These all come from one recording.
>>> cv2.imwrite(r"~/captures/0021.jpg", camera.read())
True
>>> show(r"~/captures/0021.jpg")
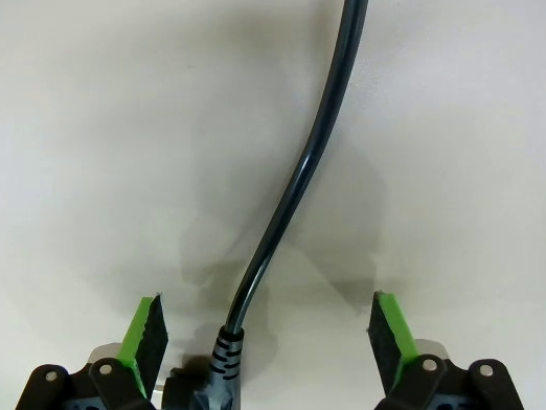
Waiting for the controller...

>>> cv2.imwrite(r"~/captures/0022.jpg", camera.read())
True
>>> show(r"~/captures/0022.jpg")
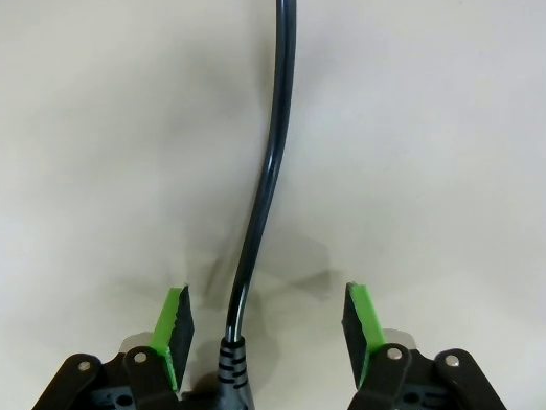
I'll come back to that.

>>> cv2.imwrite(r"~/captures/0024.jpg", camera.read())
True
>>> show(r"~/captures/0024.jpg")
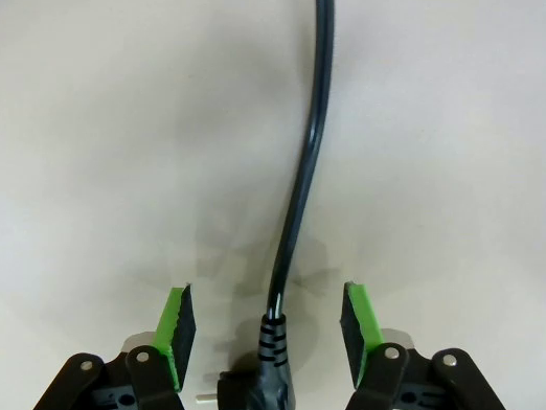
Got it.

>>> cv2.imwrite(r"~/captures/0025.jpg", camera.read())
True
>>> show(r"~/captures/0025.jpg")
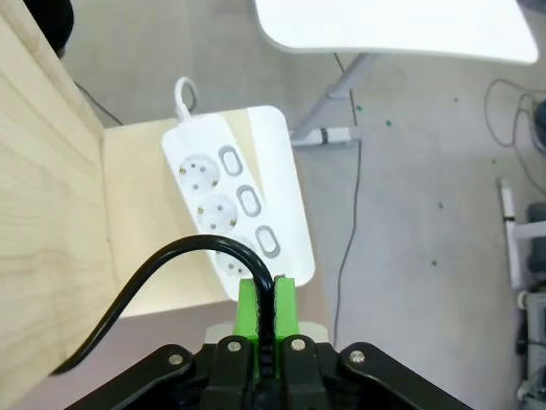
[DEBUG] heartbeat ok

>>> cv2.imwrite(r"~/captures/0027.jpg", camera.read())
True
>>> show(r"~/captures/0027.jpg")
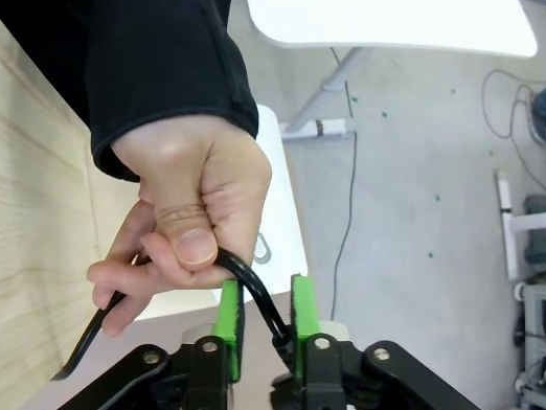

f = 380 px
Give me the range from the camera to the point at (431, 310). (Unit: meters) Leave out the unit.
1.455
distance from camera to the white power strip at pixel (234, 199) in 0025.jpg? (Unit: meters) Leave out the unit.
0.348
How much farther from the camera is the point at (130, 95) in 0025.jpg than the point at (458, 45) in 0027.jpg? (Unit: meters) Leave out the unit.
0.785
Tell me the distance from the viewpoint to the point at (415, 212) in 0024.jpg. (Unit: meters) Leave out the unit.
0.159
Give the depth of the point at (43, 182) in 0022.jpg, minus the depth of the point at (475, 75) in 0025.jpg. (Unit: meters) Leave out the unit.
-1.547
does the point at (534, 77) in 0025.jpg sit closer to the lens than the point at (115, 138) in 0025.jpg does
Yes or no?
No.
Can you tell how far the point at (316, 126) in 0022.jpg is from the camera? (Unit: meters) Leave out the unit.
0.148
